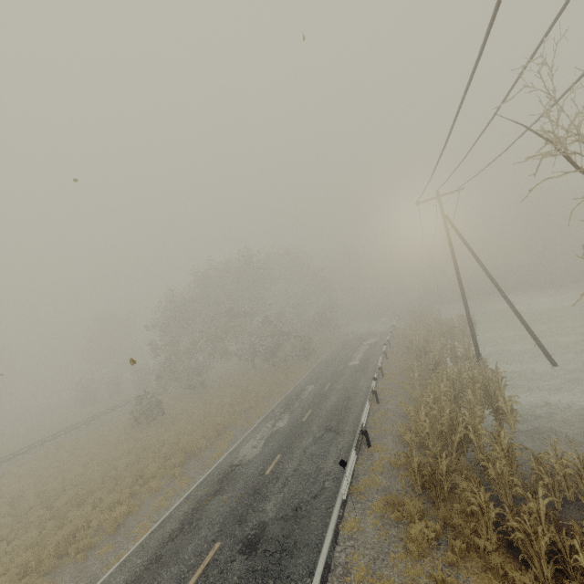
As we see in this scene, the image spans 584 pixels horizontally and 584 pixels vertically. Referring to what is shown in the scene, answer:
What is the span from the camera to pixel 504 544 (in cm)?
776

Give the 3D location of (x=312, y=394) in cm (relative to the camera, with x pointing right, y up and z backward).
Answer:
(156, -779, -2216)

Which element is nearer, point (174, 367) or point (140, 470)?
point (140, 470)

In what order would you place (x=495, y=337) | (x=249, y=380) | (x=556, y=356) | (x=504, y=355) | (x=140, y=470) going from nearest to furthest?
1. (x=140, y=470)
2. (x=556, y=356)
3. (x=504, y=355)
4. (x=495, y=337)
5. (x=249, y=380)

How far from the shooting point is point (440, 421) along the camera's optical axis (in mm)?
11352

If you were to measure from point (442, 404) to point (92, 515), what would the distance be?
56.7 ft

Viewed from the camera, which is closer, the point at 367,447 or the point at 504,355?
the point at 367,447

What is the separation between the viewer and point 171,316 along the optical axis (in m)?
33.2

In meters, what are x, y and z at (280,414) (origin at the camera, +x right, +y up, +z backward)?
(-0.77, -8.33, -19.83)

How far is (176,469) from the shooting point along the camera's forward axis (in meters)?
15.4

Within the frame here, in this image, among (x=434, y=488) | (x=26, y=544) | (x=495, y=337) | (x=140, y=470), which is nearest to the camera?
(x=434, y=488)

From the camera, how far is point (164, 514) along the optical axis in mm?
12383

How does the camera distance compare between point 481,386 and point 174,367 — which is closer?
point 481,386

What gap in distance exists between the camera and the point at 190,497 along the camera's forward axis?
12844 millimetres

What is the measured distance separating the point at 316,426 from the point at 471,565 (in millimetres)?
9744
